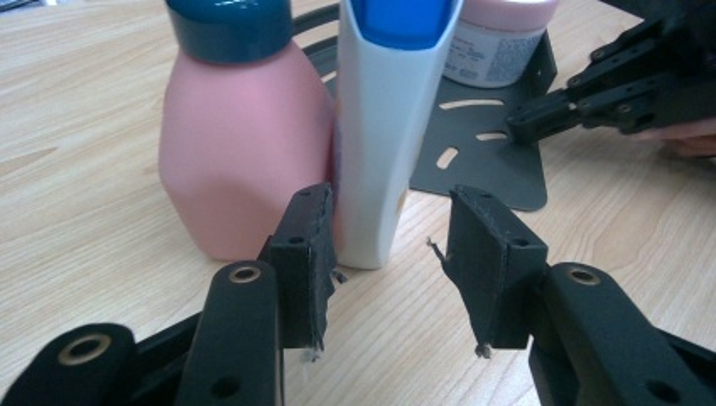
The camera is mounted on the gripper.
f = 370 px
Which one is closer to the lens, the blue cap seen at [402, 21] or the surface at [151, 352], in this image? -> The surface at [151, 352]
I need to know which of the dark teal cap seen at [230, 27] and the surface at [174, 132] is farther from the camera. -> The surface at [174, 132]
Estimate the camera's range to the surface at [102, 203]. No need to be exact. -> Approx. 21 centimetres
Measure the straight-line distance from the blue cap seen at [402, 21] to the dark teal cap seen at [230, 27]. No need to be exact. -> Approx. 5 centimetres
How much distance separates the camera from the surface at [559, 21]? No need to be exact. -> Approx. 41 centimetres
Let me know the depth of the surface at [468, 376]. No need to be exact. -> Approx. 17 centimetres
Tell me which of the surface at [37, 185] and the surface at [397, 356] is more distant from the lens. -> The surface at [37, 185]
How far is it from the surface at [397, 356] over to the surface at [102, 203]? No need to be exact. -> Approx. 19 centimetres
